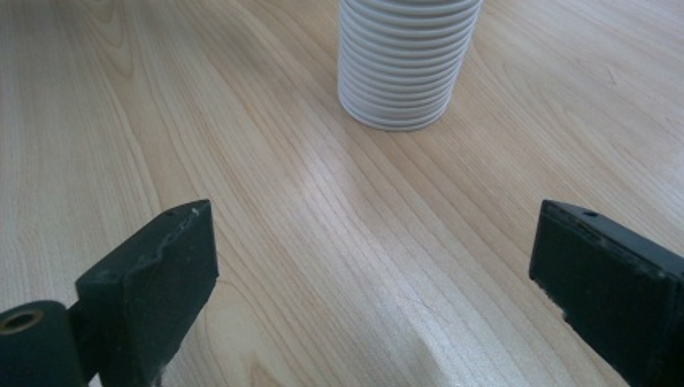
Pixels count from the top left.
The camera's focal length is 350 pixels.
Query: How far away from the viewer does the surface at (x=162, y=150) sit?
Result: 20.5 cm
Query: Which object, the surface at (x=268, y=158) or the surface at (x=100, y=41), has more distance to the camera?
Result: the surface at (x=100, y=41)
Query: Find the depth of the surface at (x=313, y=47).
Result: 26.0 cm
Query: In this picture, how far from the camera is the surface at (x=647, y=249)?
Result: 6.6 cm
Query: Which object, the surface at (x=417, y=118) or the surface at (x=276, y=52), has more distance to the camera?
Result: the surface at (x=276, y=52)
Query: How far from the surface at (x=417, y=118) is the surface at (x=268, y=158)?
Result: 9.0 cm
